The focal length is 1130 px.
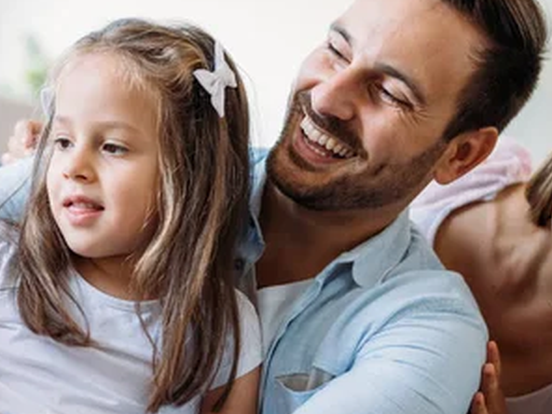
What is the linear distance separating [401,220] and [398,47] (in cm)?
23

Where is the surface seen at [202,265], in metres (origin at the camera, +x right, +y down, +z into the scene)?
(-0.08, 0.06, 1.24)

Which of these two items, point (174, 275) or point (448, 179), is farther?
point (448, 179)

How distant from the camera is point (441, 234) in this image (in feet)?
6.00

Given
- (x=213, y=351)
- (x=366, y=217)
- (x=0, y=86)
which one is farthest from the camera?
(x=0, y=86)

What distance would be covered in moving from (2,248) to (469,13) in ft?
2.03

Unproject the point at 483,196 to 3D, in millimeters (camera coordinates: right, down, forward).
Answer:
(335, -16, 1855)

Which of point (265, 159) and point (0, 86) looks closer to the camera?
point (265, 159)

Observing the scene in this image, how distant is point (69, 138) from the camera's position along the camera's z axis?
1.24 meters

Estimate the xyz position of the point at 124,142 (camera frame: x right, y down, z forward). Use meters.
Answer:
(-0.17, -0.07, 1.23)

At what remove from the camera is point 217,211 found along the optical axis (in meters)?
1.29

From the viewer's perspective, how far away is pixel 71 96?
1250 mm

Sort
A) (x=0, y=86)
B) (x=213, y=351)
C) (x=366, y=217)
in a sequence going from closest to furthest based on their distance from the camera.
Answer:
1. (x=213, y=351)
2. (x=366, y=217)
3. (x=0, y=86)

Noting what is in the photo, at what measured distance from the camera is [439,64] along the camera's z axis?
1385mm

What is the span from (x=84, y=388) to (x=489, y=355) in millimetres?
514

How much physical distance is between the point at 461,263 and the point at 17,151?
0.70 meters

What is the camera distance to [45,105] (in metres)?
1.36

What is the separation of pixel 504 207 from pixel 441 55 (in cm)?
51

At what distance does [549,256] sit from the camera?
172 cm

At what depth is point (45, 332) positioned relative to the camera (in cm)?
119

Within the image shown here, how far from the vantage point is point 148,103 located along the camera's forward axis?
1.25m

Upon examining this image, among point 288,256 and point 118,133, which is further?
point 288,256

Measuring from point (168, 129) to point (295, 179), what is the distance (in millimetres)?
190
